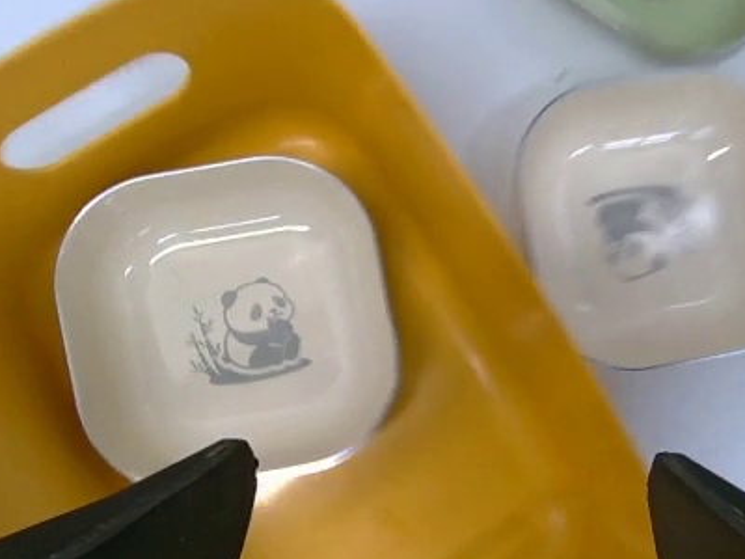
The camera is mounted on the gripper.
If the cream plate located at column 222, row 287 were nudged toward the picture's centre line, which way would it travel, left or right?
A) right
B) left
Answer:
A
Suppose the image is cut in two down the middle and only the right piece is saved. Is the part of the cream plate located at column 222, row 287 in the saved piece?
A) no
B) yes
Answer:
A
